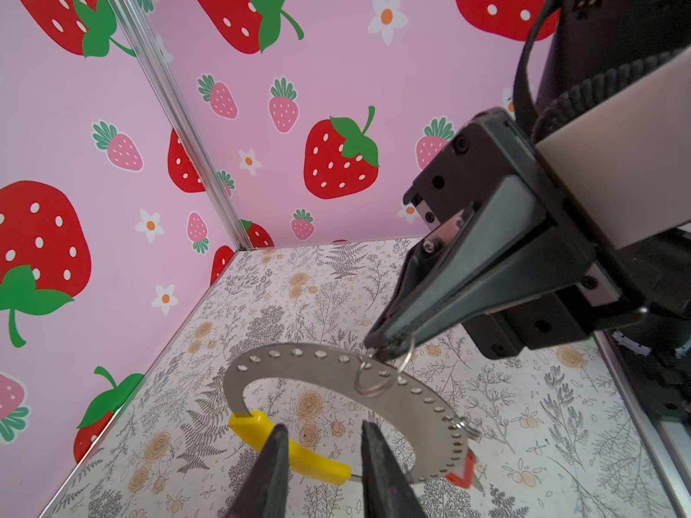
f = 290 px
Prompt: How far into the scene is pixel <638, 114>, counting from the camera in meters? Just the number.
Response: 0.099

Prompt: So how far away from us is pixel <162, 64> in this picture in meters? Just the number.
Response: 0.604

Prompt: Where along the depth axis is pixel <204, 416>, counting from the camera in meters? Just the number.
Response: 0.429

Prompt: Can you tell how far pixel <263, 170> is from the camera in meters? Just the number.
Response: 0.711

Prompt: Find the depth of pixel <252, 97>. (in meters) Just the number.
Response: 0.613

Prompt: What's the depth to pixel <17, 176> in meters? Just the number.
Response: 0.394

Prompt: Depth to pixel <389, 96>, please. (in meters) Just the number.
Response: 0.563

Prompt: Straight-line distance, pixel <638, 114> to pixel <389, 96> in meters? Just the number.
Response: 0.524

